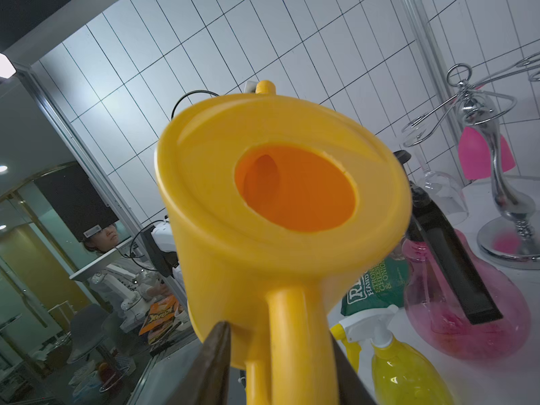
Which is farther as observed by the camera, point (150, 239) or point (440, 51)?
point (440, 51)

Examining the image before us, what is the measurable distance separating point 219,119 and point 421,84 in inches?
34.21

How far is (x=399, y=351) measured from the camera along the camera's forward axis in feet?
0.933

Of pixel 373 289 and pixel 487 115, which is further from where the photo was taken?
pixel 373 289

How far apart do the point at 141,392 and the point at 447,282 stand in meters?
0.946

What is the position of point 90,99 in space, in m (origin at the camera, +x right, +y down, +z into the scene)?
(-0.511, -0.273, 0.642)

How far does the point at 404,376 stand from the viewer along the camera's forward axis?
27.7 centimetres

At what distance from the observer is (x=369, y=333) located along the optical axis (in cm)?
27.9

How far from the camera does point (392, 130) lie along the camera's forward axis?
0.738 metres

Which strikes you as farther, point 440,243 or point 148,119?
point 148,119

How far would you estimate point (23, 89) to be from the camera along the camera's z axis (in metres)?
0.682

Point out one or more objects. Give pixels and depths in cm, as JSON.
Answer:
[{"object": "pink pump sprayer", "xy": [505, 332], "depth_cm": 31.3}]

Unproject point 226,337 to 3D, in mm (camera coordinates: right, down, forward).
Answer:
(-15, 44, 80)

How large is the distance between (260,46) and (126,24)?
366mm

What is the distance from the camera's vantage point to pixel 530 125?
1.788 feet

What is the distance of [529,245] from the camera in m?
0.415

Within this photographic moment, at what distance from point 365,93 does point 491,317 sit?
2.143ft

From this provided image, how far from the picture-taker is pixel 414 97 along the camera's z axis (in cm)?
72.6
